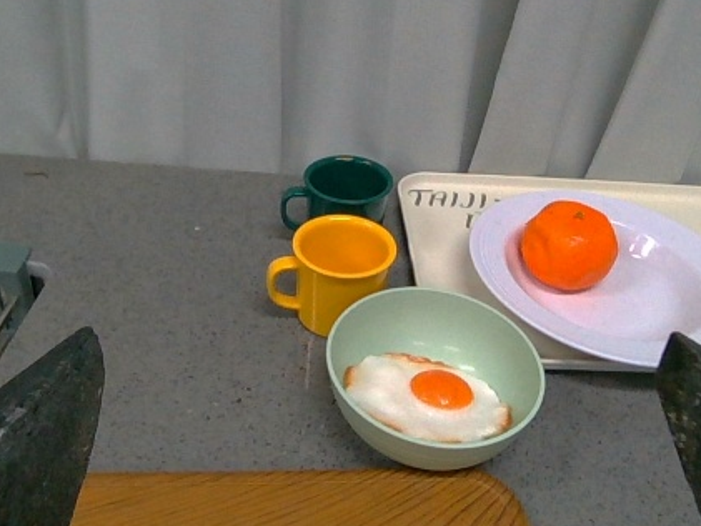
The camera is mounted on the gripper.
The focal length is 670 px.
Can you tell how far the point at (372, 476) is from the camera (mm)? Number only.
393

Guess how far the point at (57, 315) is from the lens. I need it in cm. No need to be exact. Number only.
50

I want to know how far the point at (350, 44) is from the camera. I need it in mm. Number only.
614

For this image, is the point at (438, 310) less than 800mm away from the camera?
yes

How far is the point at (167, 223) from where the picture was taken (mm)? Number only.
612

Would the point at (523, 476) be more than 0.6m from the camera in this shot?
no

